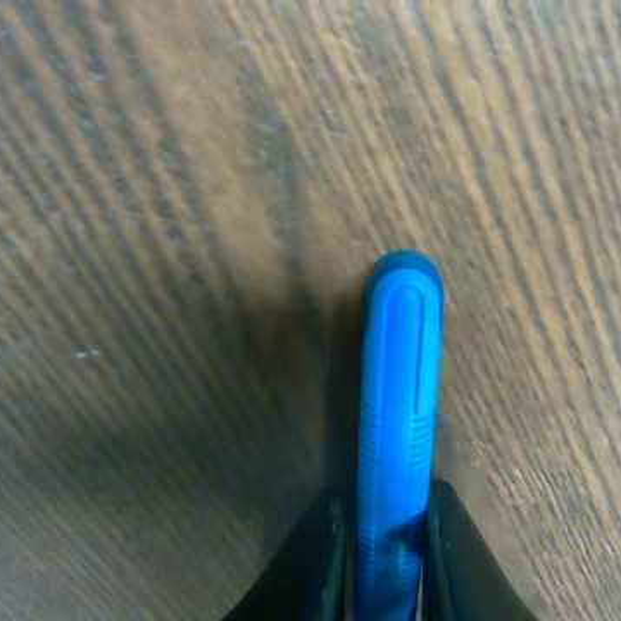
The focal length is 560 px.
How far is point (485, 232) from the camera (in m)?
0.078
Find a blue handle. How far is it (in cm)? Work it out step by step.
Location: (402, 342)
Endpoints: (361, 434), (433, 438)
Size in the image = sqrt((433 - 361)^2 + (438 - 434)^2) = 72 px
Physical size ≈ 1.0 cm
Distance = focal length * physical size / size in the image = 560 * 1.0 / 72 = 7.8 cm
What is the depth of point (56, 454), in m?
0.099
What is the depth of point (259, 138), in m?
0.075
